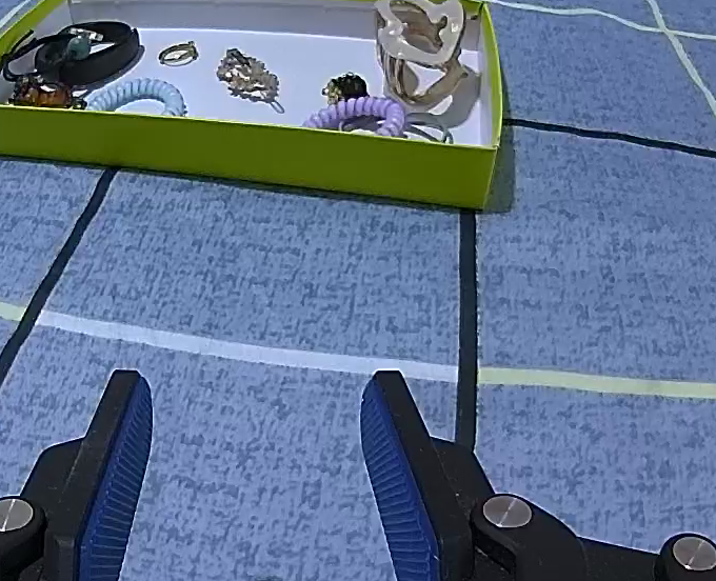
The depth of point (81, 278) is 239 millimetres.
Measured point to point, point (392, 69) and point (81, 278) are 177 millimetres apart.
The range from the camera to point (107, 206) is 267 millimetres.
